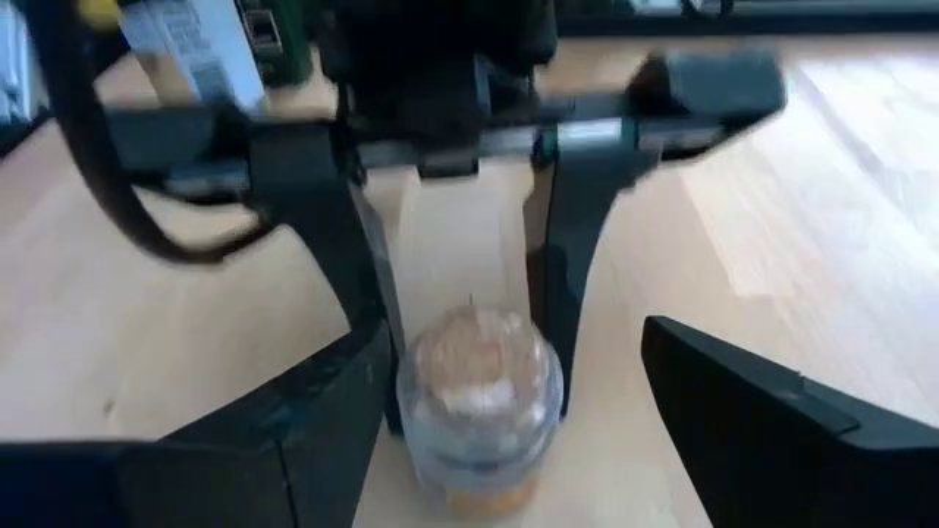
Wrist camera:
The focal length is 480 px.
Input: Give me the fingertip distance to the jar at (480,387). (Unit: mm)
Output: That's about 12 mm.
